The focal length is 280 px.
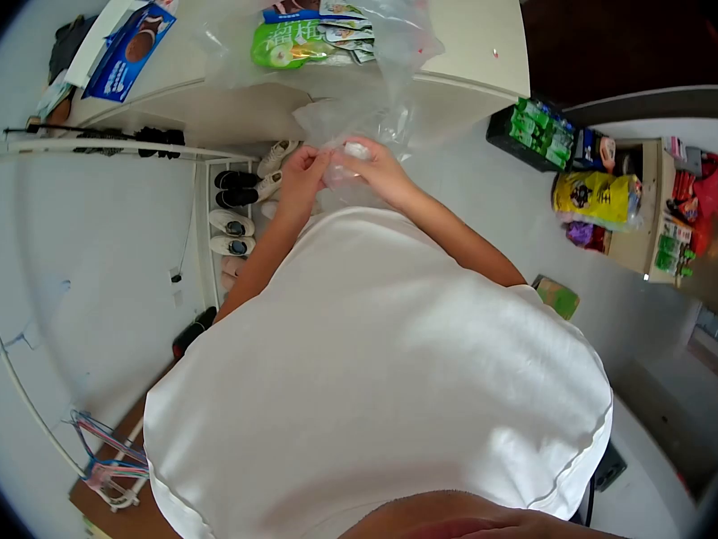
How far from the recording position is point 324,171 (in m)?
0.411

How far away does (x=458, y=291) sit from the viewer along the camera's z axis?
254 millimetres

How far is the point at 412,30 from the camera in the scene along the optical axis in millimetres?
248

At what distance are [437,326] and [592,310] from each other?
1946mm

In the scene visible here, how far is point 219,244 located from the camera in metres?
1.357

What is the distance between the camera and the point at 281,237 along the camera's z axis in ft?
1.294

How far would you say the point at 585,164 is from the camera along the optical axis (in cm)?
105.4

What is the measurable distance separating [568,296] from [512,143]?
3.379 feet

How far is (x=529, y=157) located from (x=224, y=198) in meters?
1.678

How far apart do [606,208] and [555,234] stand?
46.1 centimetres

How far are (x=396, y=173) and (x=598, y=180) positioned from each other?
1.347m

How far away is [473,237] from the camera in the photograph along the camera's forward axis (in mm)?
402

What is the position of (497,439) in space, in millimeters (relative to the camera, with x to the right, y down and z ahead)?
(95, 117, 146)

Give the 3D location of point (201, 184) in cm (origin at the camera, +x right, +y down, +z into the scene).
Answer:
(-92.4, -49.1, 138.2)

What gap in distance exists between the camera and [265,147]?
1.266 meters

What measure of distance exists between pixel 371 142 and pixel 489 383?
1.248 feet

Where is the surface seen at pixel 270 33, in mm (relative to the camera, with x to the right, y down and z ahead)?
(-144, -376, 304)

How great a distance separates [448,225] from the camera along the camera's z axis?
0.403 m
